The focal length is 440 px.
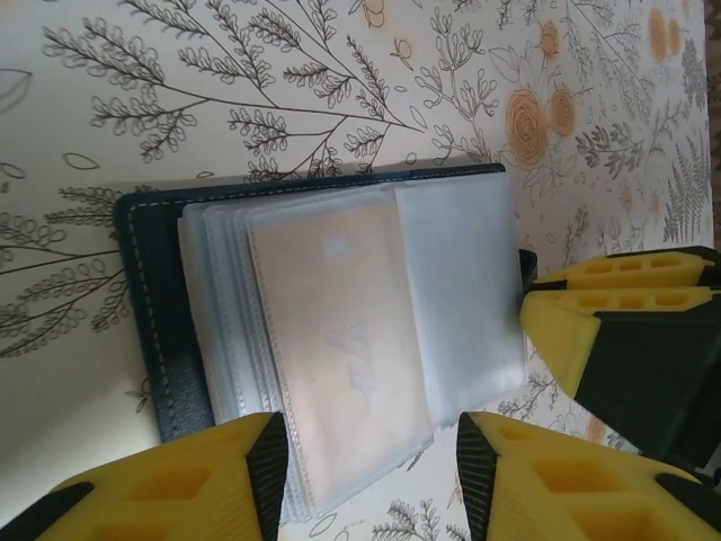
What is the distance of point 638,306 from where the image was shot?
0.150 m

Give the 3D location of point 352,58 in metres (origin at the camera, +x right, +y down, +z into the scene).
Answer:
(-0.004, -0.074, 0.152)

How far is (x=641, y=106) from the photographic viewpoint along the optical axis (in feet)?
1.066

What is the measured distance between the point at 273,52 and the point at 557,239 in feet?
0.608

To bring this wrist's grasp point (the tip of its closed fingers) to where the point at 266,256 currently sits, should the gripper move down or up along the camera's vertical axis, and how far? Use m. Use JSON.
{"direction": "up", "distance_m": 0.038}

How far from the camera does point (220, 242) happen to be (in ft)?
0.370

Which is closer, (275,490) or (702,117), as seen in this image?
(275,490)

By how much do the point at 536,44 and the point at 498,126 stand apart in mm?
61

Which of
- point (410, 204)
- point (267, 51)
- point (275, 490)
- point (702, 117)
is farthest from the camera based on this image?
point (702, 117)

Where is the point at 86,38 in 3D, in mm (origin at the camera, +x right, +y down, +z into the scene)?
(-66, -55, 103)

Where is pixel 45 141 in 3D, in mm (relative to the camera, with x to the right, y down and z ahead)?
(-72, -29, 98)

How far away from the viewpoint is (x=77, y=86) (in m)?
0.102

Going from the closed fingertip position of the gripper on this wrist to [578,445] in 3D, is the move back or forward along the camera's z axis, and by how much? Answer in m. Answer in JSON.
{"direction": "back", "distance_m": 0.021}

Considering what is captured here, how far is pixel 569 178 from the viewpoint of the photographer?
25.5 cm

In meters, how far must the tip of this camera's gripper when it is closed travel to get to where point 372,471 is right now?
0.061

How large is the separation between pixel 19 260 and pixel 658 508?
125 mm

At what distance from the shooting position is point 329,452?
0.134m

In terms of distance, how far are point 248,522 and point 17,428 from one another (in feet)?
0.216

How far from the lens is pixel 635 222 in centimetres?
32.3

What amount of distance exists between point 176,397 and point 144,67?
3.37 inches

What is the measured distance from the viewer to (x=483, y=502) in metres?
0.077

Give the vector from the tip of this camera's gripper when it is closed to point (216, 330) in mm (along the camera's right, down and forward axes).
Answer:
(-40, -19, 20)

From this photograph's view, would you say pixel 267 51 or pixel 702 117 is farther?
pixel 702 117

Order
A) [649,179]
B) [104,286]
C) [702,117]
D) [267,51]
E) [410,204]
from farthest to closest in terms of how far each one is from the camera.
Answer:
[702,117], [649,179], [410,204], [267,51], [104,286]

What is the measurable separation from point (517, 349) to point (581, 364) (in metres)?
0.043

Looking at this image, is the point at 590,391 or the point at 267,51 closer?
the point at 267,51

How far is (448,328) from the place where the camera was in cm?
17.0
